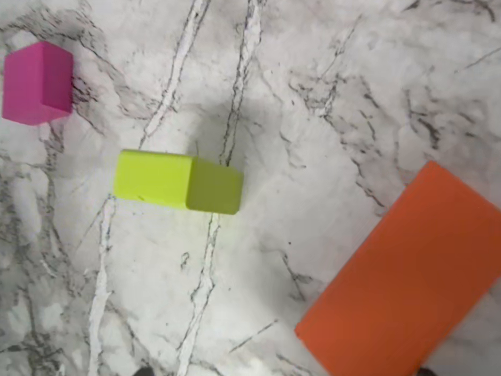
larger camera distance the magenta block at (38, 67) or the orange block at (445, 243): magenta block
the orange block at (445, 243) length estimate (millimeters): 59
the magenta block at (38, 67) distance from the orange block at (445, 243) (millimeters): 181
